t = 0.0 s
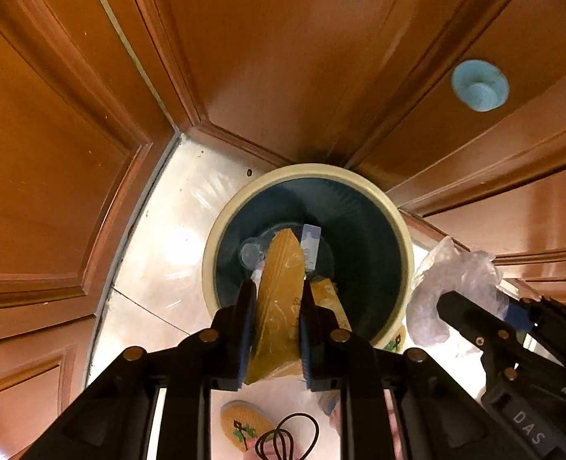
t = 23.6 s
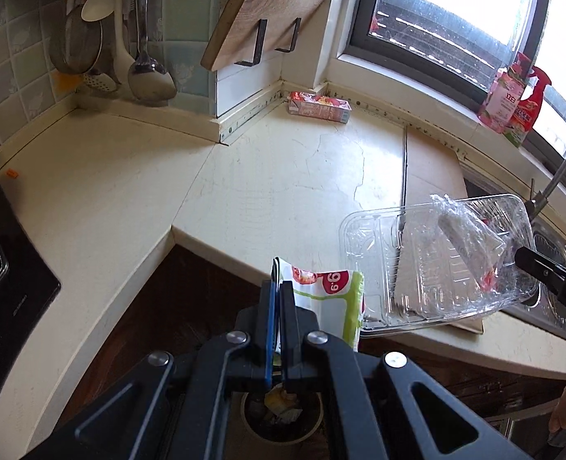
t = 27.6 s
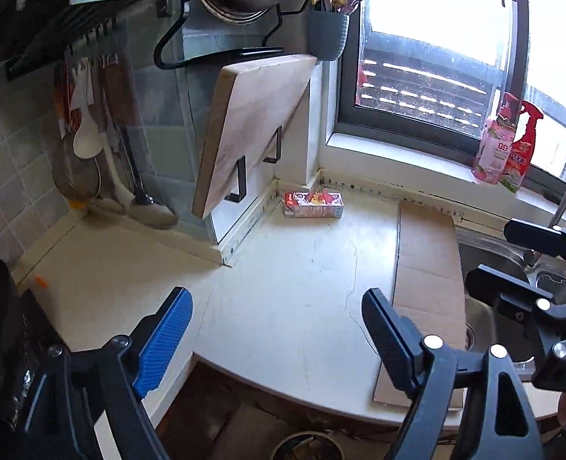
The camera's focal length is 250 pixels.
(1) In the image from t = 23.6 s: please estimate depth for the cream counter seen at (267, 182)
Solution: approx. 38.3 cm
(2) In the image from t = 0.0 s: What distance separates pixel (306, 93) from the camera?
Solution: approx. 20.8 cm
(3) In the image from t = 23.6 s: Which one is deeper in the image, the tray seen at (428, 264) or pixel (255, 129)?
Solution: pixel (255, 129)
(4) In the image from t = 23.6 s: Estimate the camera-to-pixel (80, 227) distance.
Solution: approx. 28.3 cm
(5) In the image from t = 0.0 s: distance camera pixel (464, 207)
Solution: approx. 26.6 cm
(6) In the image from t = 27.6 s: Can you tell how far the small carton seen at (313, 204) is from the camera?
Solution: approx. 62.3 cm
